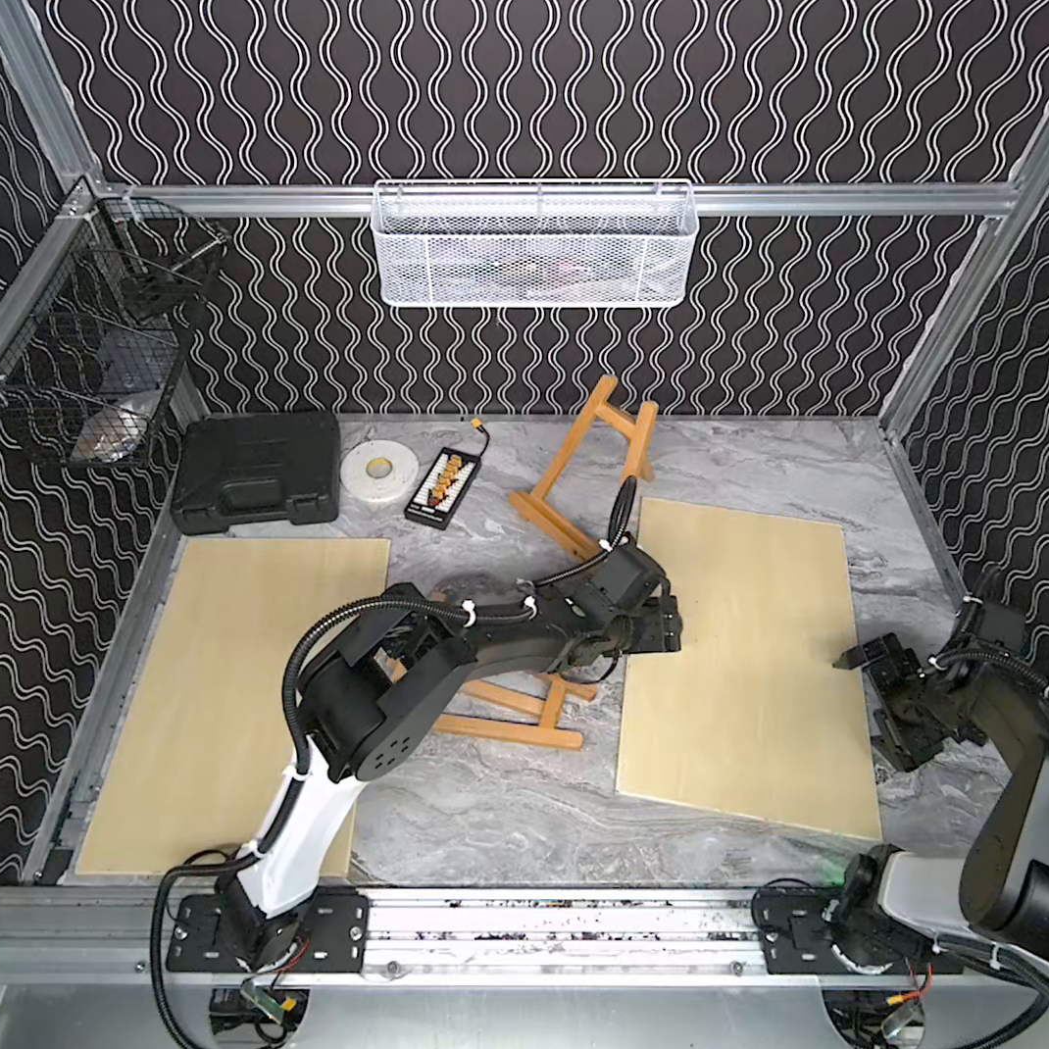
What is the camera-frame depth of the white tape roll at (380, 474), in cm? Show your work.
Physical span ≈ 12.5 cm
Edges: (340, 474), (420, 474)
Apparent span = 420 − 340 = 80 px
Focal length ≈ 730 px
Distance from the camera = focal length × physical span / apparent span = 730 × 12.5 / 80 = 114.1 cm
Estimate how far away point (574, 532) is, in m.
1.027
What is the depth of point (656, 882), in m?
0.798
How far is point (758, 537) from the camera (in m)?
1.094
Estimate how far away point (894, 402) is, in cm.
122.7
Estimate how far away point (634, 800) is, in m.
0.850
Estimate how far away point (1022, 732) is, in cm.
54.2
